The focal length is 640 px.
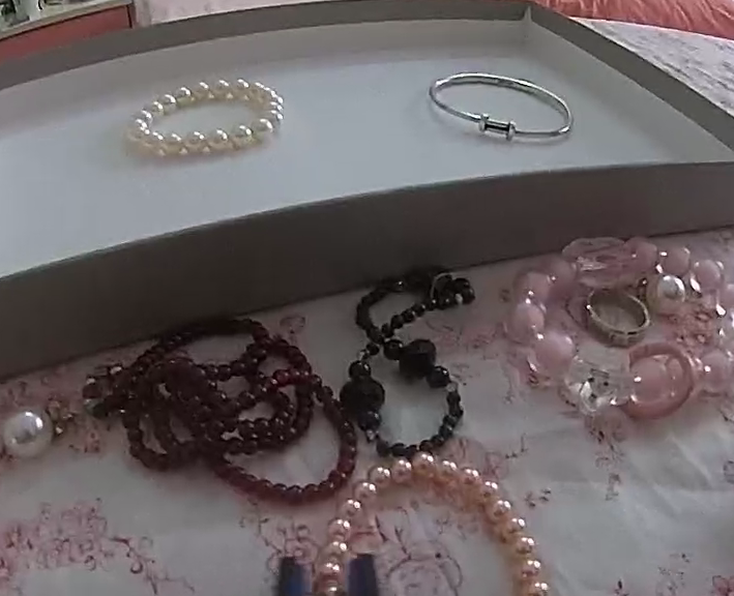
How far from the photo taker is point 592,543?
12.9 centimetres

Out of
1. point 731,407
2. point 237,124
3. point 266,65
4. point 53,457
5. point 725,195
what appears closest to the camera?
point 53,457

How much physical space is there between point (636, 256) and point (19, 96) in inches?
11.57

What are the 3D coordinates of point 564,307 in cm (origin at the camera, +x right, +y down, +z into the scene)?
(6.0, 0.2, 18.9)

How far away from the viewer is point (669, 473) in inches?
5.65

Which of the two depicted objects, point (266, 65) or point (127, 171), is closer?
point (127, 171)

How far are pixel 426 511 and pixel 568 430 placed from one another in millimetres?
45

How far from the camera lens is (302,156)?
0.818 ft

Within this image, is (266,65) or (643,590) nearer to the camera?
(643,590)

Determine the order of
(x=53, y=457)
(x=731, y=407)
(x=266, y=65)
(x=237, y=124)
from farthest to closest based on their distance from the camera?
1. (x=266, y=65)
2. (x=237, y=124)
3. (x=731, y=407)
4. (x=53, y=457)

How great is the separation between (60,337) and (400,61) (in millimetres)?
248

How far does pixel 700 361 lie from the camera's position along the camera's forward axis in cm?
16.3

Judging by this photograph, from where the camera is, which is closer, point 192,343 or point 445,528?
point 445,528

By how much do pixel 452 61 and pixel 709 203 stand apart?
6.91 inches

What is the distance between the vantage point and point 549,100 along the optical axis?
12.21 inches

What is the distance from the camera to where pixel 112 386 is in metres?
0.15

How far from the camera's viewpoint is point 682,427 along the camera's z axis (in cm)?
15.5

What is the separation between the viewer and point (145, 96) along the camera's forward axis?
29.8 centimetres

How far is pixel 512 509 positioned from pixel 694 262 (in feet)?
0.43

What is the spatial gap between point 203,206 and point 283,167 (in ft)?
0.12

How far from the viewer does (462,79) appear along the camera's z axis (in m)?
0.32

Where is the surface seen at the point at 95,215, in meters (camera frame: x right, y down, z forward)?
(-0.098, -0.033, 0.218)

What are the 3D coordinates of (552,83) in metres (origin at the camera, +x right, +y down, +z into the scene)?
(0.102, -0.122, 0.330)
